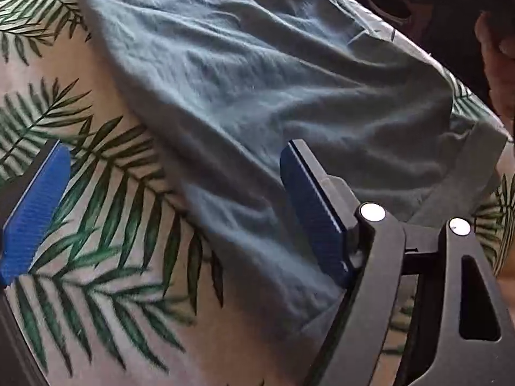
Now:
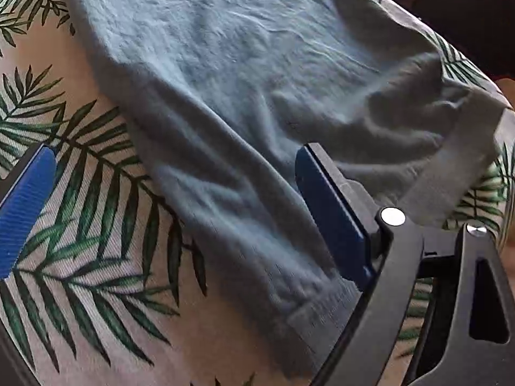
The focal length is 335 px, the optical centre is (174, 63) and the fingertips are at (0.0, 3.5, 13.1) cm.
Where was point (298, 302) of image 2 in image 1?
[311, 314]
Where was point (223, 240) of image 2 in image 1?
[243, 254]
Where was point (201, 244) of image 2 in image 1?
[221, 257]
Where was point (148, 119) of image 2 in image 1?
[172, 138]
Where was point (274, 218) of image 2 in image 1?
[291, 236]
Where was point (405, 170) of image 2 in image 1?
[412, 196]
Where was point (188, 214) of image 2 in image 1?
[212, 229]
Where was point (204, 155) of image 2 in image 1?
[226, 176]
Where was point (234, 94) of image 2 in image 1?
[252, 120]
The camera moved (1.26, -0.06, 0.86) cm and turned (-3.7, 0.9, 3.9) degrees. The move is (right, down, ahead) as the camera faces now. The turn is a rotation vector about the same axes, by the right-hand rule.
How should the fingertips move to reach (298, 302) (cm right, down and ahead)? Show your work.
Same point in image 1: (311, 314)
Lens distortion: too large to triangulate
Depth by eye ≈ 9.3 cm
Right of the camera ≈ 4.6 cm
Down from the camera ≈ 8.8 cm
From the fingertips = (right, down, depth) - fingertips = (4.6, 8.8, 9.3) - (0.0, 3.5, 13.1) = (4.6, 5.3, -3.8) cm
Is that point where the fingertips would close? no
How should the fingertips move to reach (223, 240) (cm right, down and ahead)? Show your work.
Same point in image 1: (243, 254)
Lens distortion: too large to triangulate
Depth by eye ≈ 11.5 cm
Right of the camera ≈ 1.9 cm
Down from the camera ≈ 6.8 cm
From the fingertips = (right, down, depth) - fingertips = (1.9, 6.8, 11.5) - (0.0, 3.5, 13.1) = (1.9, 3.3, -1.6) cm
Is that point where the fingertips would close? no
